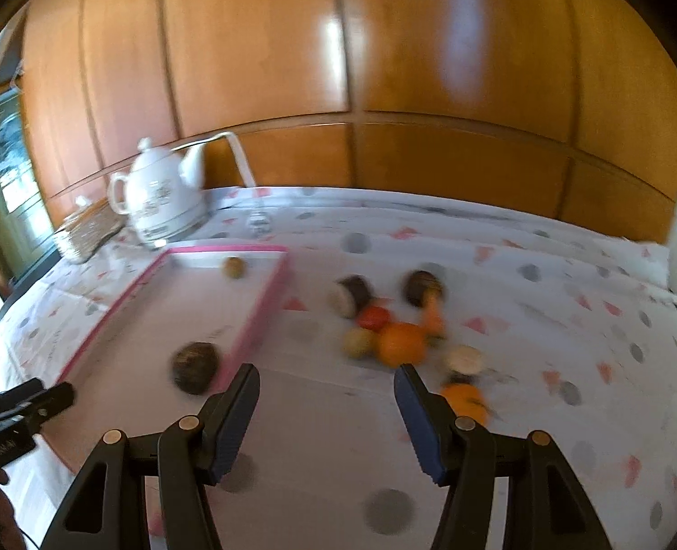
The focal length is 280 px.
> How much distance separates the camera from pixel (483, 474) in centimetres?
roughly 4.9 cm
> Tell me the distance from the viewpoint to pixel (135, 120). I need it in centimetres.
roughly 47.3 cm
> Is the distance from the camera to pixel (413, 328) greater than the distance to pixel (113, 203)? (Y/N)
N
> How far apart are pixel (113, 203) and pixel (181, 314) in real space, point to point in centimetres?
roughly 37.2 cm
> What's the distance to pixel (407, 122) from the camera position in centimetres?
roughly 39.2 cm
